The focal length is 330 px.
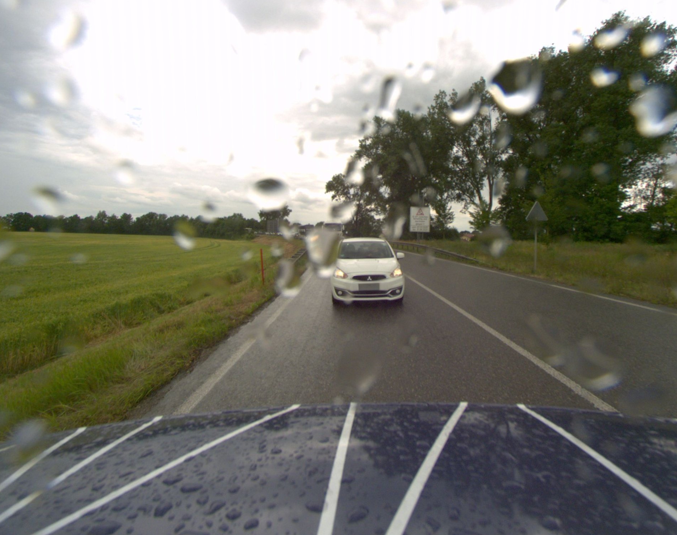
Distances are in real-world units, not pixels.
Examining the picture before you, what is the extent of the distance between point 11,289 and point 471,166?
5815cm

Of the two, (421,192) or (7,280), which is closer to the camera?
(7,280)

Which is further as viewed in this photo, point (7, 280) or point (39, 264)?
point (39, 264)

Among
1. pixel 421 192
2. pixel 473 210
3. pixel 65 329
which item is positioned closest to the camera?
pixel 65 329

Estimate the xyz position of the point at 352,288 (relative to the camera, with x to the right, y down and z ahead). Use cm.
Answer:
(31, 41, 680)

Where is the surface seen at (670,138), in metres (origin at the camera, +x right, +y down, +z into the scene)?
(36.68, -14.12, 32.93)

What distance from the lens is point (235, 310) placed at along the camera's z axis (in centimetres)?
749

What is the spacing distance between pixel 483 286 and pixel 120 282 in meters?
16.6

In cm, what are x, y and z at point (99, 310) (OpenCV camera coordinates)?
(-666, 118, 964)

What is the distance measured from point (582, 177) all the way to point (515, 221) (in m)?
14.2

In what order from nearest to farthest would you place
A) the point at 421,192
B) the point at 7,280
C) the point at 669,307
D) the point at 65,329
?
the point at 669,307 → the point at 65,329 → the point at 7,280 → the point at 421,192

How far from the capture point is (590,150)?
3775 centimetres

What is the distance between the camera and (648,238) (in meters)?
32.7

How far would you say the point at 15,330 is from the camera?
7.73 meters

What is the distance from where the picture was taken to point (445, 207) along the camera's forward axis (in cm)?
4274

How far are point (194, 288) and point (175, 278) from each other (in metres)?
4.53

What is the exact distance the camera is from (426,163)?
69779 mm

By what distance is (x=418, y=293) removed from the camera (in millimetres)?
9166

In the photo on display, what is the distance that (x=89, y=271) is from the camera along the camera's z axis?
824 inches

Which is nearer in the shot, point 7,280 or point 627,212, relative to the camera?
point 7,280

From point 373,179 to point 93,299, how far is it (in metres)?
64.1

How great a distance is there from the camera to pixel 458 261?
17855 mm

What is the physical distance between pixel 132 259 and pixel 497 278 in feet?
105
